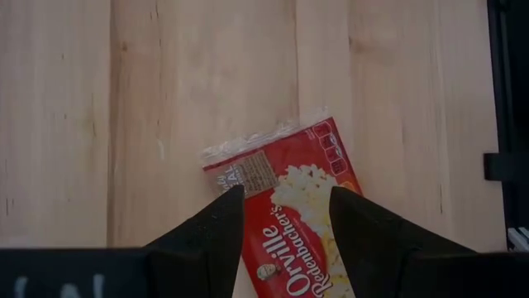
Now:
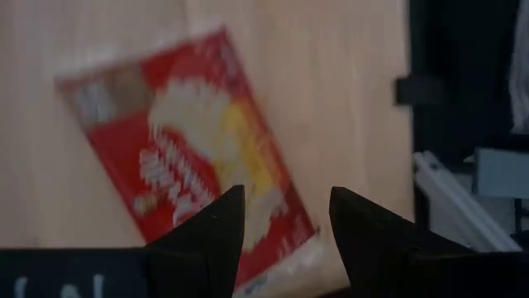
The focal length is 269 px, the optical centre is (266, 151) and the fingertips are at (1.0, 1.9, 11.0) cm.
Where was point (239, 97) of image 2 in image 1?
[345, 178]
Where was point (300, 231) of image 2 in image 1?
out of view
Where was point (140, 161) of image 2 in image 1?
[263, 235]
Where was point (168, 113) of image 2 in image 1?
[286, 193]
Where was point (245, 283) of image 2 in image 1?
out of view
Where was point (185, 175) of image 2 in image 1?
[298, 248]
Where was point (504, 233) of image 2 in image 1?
out of view
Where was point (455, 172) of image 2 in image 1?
out of view
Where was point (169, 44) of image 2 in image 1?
[286, 132]
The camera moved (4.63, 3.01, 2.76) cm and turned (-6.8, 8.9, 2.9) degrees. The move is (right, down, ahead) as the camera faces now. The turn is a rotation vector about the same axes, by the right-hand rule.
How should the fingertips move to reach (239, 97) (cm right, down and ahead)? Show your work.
In image 1: (345, 178)
Lens distortion: small
Corrected for the turn = (345, 178) rotated by (6.8, -8.9, -2.9) degrees = (301, 143)
Parallax in x = 301 - 239 = 62 px
Pixels from centre = 301 - 266 = 35 px
Depth = (focal length * move right - pixels from centre * move ahead) / parallax = (269 * 4.63 - 35 * 2.76) / 62 = (1245.47 - 96.6) / 62 = 1148.87 / 62 = 18.5 cm
Right of the camera = (x - centre x) * depth / focal length = (239 - 266) * 18.5 / 269 = -1.9 cm
Down from the camera = (y - centre y) * depth / focal length = (97 - 151) * 18.5 / 269 = -3.7 cm
Offset = (right, down, depth) - fingertips = (-1.9, -3.7, 18.5) - (1.0, 1.9, 11.0) = (-2.9, -5.6, 7.5) cm
Is that point where the fingertips would close? no
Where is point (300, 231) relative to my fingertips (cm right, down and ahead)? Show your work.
In image 1: out of view, so can't triangulate
Estimated depth ≈ 20.9 cm
Right of the camera = (x - centre x) * depth / focal length = (300 - 266) * 20.9 / 269 = 2.6 cm
Down from the camera = (y - centre y) * depth / focal length = (231 - 151) * 20.9 / 269 = 6.2 cm
Offset = (right, down, depth) - fingertips = (2.6, 6.2, 20.9) - (1.0, 1.9, 11.0) = (1.6, 4.3, 9.9) cm
Is that point where the fingertips would close? no
